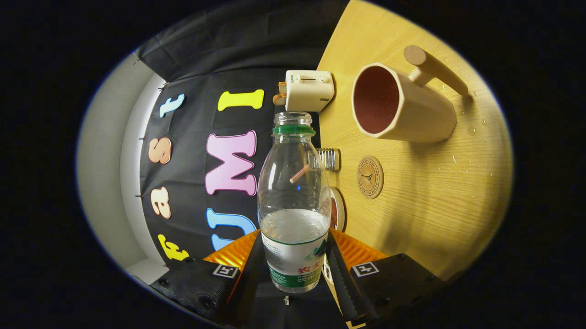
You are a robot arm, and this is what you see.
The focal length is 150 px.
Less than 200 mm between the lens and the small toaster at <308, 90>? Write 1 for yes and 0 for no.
0
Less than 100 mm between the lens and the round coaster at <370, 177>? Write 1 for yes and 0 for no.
0
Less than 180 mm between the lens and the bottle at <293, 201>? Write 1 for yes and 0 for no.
1
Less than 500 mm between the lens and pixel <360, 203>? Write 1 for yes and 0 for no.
1
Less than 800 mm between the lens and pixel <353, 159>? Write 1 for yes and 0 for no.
1
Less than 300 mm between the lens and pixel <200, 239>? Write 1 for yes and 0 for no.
0
